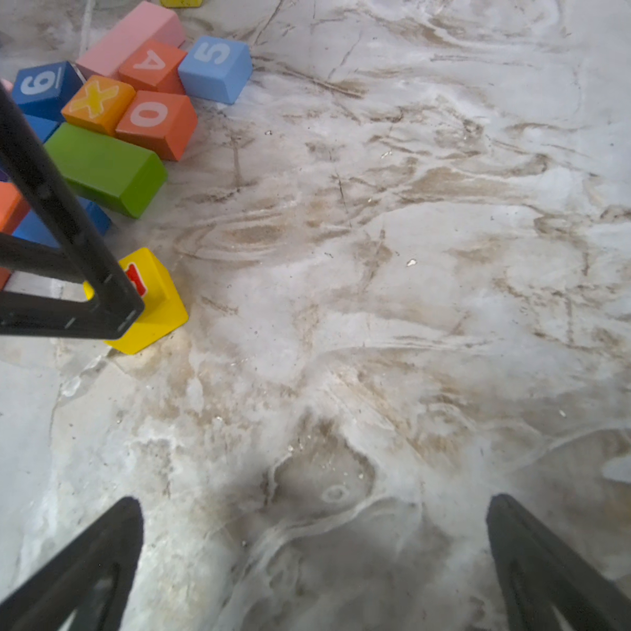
Q1. To push the yellow block at pixel [163, 316] off the farther of the photo's left and right edges, which side of it do I poke, left or right?
A1. Left.

Q2. Trimming the image upward from its lower edge, which of the yellow block at pixel [163, 316] or the long green block at pixel [118, 174] is the first to be trimmed off?
A2. The yellow block.

Q3. Suppose a check flags an error unless the yellow block at pixel [163, 316] sits left of the gripper from the camera's view. Would the check pass?
A3. Yes.

Q4. Would swinging the camera right bring the long green block at pixel [118, 174] closer to the middle of the image?
A4. No.

